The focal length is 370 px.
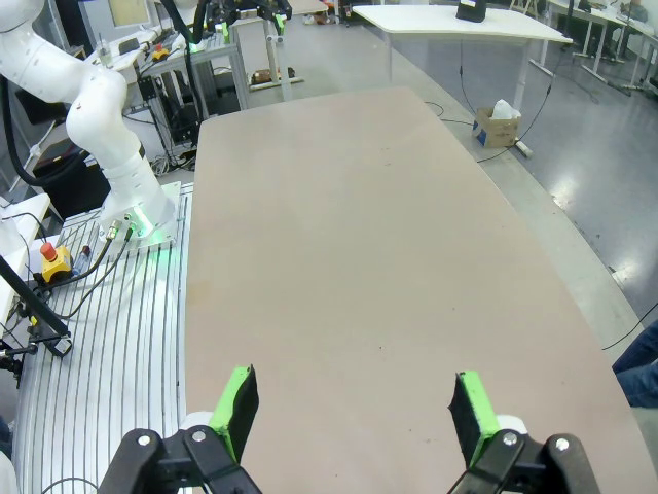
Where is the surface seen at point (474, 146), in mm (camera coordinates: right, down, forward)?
(1006, -781, 2343)

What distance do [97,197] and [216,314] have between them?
196.0 centimetres

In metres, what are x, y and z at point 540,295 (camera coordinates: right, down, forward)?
(0.332, 0.057, 0.514)

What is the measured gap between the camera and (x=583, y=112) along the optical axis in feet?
8.852

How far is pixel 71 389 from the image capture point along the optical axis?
23.73 inches

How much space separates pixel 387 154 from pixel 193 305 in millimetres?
499

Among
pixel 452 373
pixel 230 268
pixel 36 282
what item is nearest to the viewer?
pixel 452 373

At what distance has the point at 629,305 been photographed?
1.434 m

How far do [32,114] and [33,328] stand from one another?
259.4 centimetres

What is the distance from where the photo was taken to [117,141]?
2.172 ft

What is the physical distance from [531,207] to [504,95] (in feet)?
5.043

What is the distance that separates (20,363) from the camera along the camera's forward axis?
2.062ft

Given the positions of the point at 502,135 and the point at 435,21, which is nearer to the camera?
the point at 435,21

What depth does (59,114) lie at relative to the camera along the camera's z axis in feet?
7.053

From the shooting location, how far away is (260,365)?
19.02 inches

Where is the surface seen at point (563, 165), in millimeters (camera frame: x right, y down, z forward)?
(1655, -664, 2180)

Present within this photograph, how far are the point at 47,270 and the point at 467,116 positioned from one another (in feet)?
9.336

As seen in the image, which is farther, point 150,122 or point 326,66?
point 326,66

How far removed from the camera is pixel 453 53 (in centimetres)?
360.2

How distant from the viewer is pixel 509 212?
63.4 centimetres

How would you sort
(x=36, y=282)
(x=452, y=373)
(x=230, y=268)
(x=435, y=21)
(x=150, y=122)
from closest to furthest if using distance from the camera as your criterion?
(x=452, y=373), (x=230, y=268), (x=36, y=282), (x=435, y=21), (x=150, y=122)

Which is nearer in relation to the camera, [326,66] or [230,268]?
[230,268]

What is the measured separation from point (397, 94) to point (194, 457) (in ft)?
3.431
